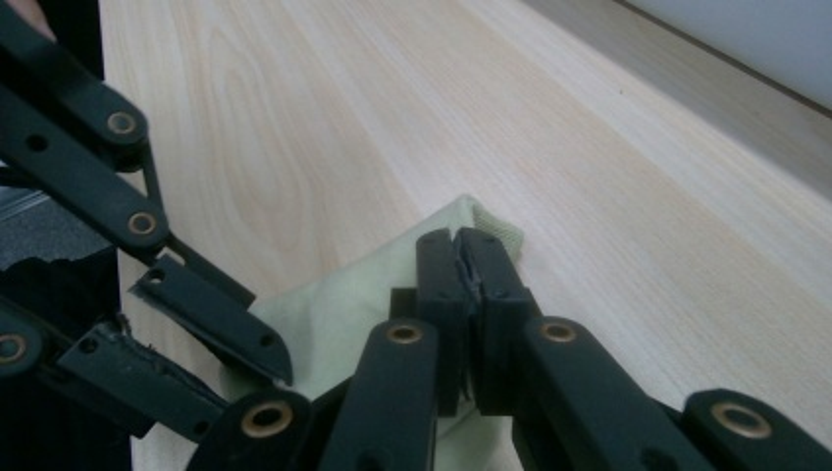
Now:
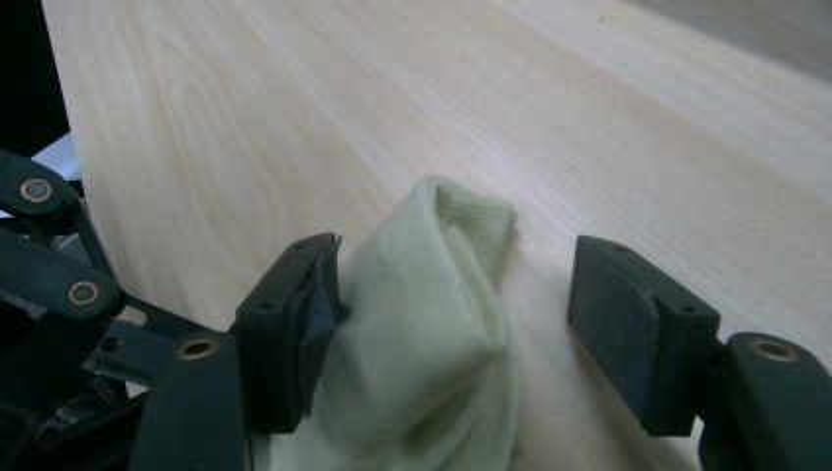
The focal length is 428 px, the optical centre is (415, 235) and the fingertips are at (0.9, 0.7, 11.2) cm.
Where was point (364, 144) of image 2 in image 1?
[393, 156]
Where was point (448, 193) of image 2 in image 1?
[477, 212]
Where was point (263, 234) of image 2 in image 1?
[286, 219]
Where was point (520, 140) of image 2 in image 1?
[537, 179]
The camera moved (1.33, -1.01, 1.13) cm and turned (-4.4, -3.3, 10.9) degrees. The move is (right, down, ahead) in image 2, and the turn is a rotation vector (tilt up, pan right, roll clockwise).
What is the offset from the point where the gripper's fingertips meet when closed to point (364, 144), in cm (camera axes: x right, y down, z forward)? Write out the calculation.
Same point in image 1: (393, 156)
Lens distortion: small
With the camera's turn undone = (393, 156) rotated by (4.4, 3.3, -10.9) degrees = (399, 125)
Shift in x = 399 - 364 = 35 px
Pixels from centre = 399 - 415 = -16 px
Depth = (focal length · move right - pixels from centre · move ahead) / shift = (428 · 1.33 - (-16) · 1.13) / 35 = (569.24 - (-18.08)) / 35 = 587.32 / 35 = 16.8 cm
Right of the camera = (x - centre x) · depth / focal length = (364 - 415) · 16.8 / 428 = -2.0 cm
Down from the camera = (y - centre y) · depth / focal length = (144 - 235) · 16.8 / 428 = -3.6 cm
From the fingertips = (right, down, depth) - fingertips = (-2.0, -3.6, 16.8) - (0.9, 0.7, 11.2) = (-2.9, -4.3, 5.6) cm
Between the fingers? no
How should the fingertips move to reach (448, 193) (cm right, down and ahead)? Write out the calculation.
Same point in image 1: (477, 212)
Lens distortion: small
With the camera's turn undone = (477, 212) rotated by (4.4, 3.3, -10.9) degrees = (494, 165)
Shift in x = 494 - 448 = 46 px
Pixels from centre = 494 - 415 = 79 px
Depth = (focal length · move right - pixels from centre · move ahead) / shift = (428 · 1.33 - 79 · 1.13) / 46 = (569.24 - 89.27) / 46 = 479.97 / 46 = 10.4 cm
Right of the camera = (x - centre x) · depth / focal length = (448 - 415) · 10.4 / 428 = 0.8 cm
Down from the camera = (y - centre y) · depth / focal length = (193 - 235) · 10.4 / 428 = -1.0 cm
From the fingertips = (right, down, depth) - fingertips = (0.8, -1.0, 10.4) - (0.9, 0.7, 11.2) = (-0.1, -1.7, -0.8) cm
Between the fingers? no
